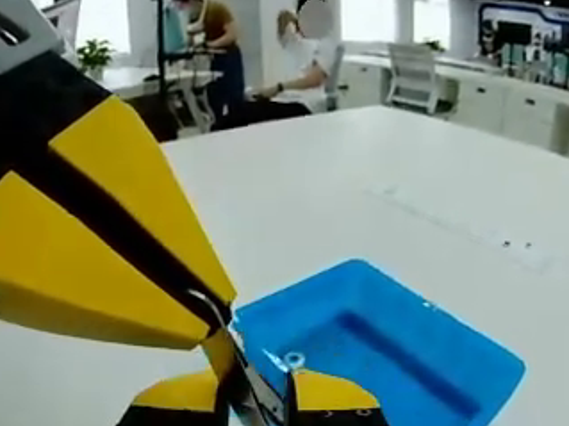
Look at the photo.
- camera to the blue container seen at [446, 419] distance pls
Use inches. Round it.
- About 8 inches.
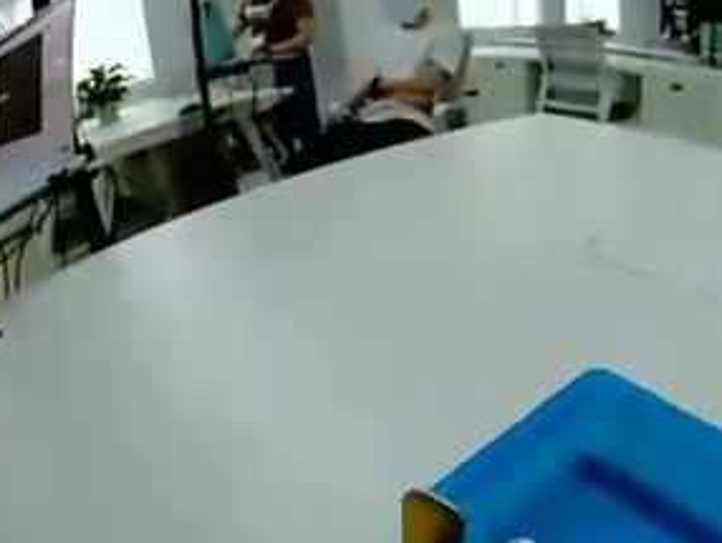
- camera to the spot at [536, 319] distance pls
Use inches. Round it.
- About 15 inches.
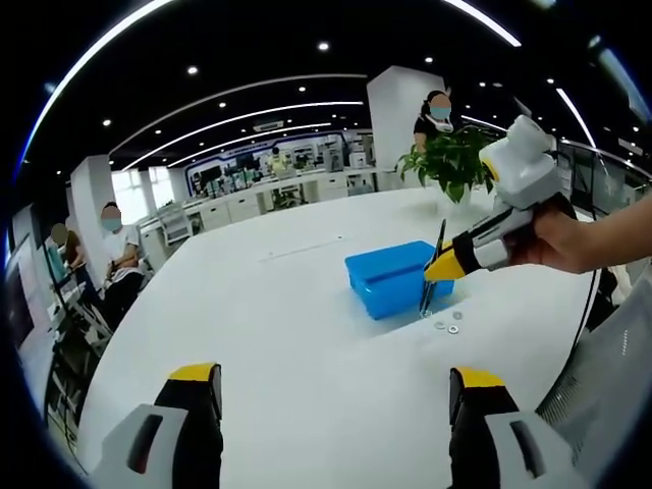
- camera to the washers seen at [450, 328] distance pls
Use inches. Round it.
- About 10 inches.
